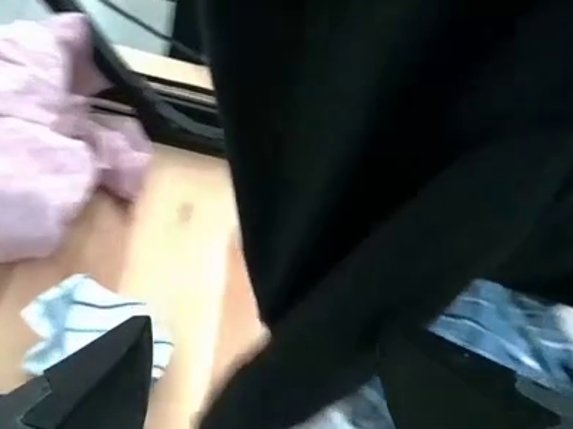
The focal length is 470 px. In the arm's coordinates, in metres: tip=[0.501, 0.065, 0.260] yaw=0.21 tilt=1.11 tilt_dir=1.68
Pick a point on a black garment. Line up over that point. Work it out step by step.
Black garment: pixel (485, 169)
Where the gripper would land: below the picture
Gap right in the picture ≈ 0.033 m
Gap up in the picture ≈ 0.014 m
Picture right, in the arm's axes = (cos(yaw), sin(yaw)) = (cos(0.21), sin(0.21)) = (0.978, 0.208)
Picture up, in the arm's axes = (-sin(yaw), cos(yaw)) = (-0.208, 0.978)
Move = gap right * picture right + gap up * picture up = 0.033 * (0.978, 0.208) + 0.014 * (-0.208, 0.978) = (0.029, 0.021) m
New position = tip + move = (0.501, 0.065) + (0.029, 0.021) = (0.530, 0.086) m
Length of the move = sqrt(0.029^2 + 0.021^2) = 0.036 m
Already lined up (within 0.02 m)? 0.036 >= 0.02, so no
